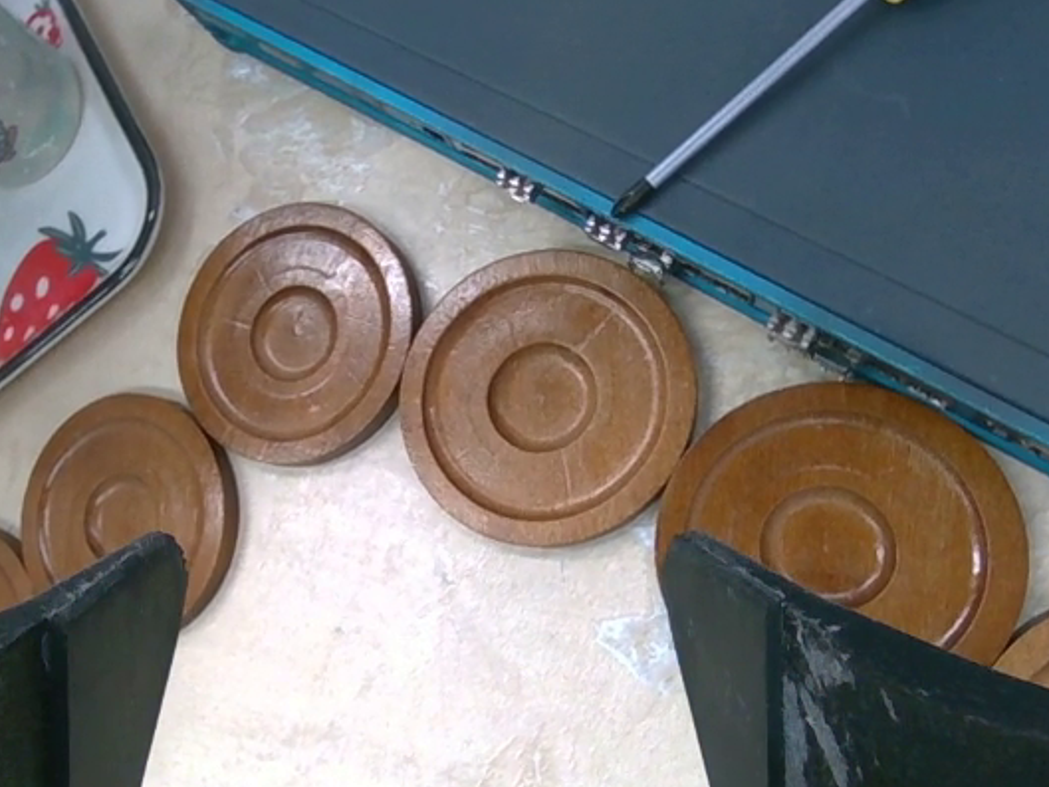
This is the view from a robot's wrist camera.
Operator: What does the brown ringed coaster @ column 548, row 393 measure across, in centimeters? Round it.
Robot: About 11 cm
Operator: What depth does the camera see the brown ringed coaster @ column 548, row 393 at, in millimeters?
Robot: About 317 mm
